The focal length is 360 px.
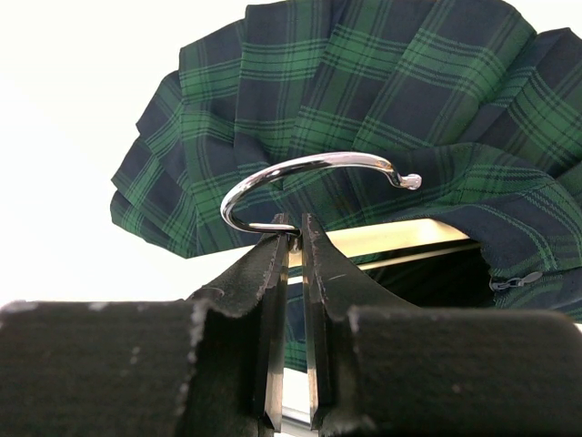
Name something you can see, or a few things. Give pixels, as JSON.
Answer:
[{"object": "cream bar", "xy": [400, 237]}]

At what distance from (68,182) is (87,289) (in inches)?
7.43

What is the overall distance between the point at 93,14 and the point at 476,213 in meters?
0.68

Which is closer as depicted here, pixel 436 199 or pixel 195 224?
pixel 436 199

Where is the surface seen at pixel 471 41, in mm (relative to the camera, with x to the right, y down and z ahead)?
(148, -138, 293)

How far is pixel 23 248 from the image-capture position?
62.7 cm

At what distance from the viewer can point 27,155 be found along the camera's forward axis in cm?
63.9

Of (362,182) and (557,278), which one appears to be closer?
(557,278)

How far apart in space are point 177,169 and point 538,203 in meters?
0.38

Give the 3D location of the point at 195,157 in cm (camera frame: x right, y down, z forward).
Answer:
(-11.2, -5.0, 37.2)

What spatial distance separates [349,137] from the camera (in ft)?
1.12

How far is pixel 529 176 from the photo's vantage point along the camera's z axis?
272 millimetres

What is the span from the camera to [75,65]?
60.1 centimetres

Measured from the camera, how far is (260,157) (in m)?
0.36

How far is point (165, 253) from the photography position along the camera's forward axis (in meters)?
0.48

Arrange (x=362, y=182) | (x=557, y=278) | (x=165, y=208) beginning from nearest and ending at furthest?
(x=557, y=278), (x=362, y=182), (x=165, y=208)

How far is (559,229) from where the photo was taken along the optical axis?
252 millimetres

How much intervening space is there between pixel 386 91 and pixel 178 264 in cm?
34.2
